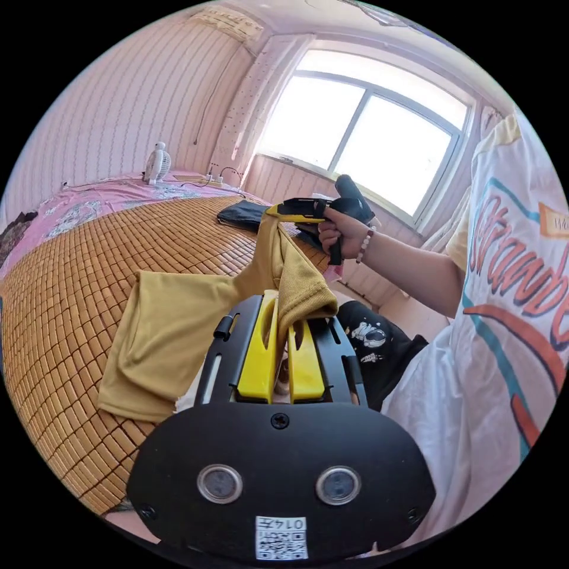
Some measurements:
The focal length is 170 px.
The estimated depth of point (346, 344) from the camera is 8.0 cm.
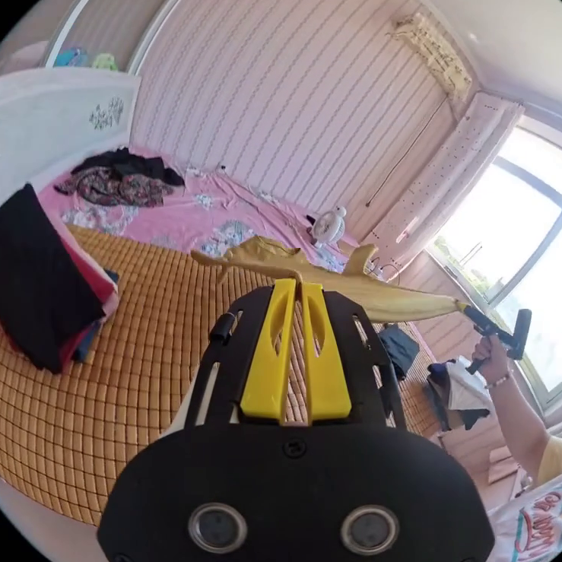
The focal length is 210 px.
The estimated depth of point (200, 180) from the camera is 128.9 cm.
